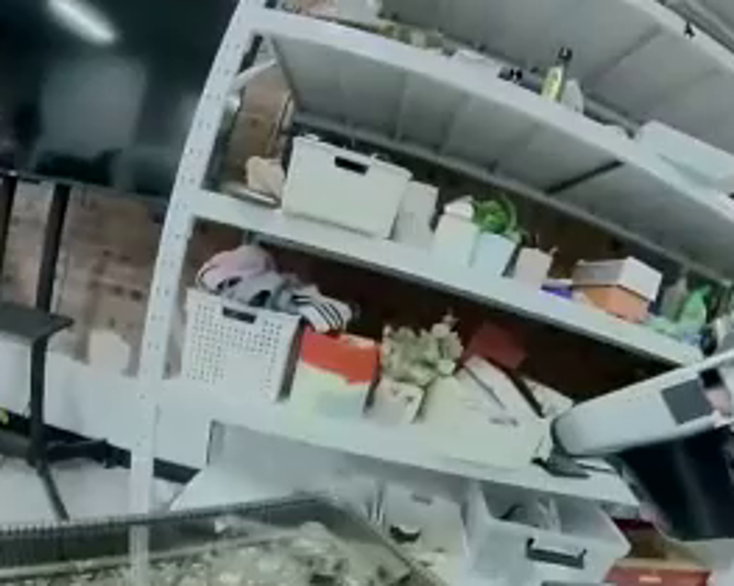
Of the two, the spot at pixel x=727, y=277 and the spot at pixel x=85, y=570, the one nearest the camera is the spot at pixel x=85, y=570.
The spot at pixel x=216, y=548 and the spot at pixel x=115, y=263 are 1.46 m apart.
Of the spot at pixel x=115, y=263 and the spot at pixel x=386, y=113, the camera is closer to the spot at pixel x=386, y=113.
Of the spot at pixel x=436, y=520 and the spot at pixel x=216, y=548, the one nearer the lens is the spot at pixel x=216, y=548.
